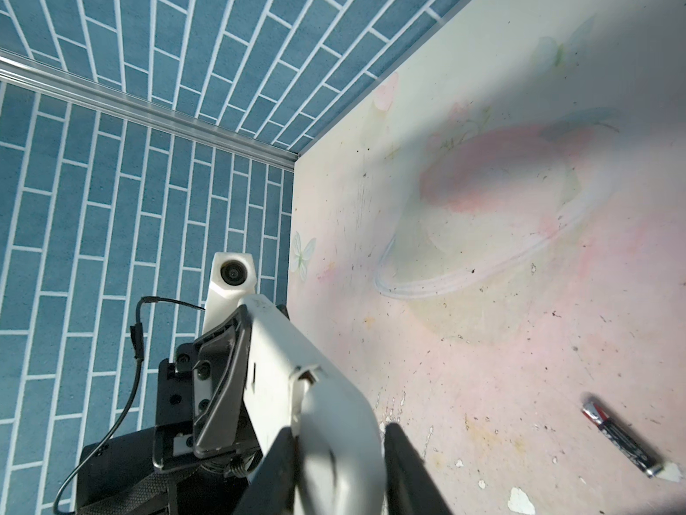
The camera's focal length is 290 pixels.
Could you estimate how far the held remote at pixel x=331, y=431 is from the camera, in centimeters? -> The depth of the held remote at pixel x=331, y=431 is 7.8 cm.
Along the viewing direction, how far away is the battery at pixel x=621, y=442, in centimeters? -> The battery at pixel x=621, y=442 appears at a camera distance of 18.4 cm.
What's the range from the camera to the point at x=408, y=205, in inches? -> The estimated depth of the point at x=408, y=205 from the camera is 14.9 in.
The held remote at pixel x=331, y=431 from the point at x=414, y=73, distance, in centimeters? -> A straight line from the held remote at pixel x=331, y=431 to the point at x=414, y=73 would be 43.0 cm long.
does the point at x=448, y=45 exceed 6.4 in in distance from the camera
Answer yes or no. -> Yes.
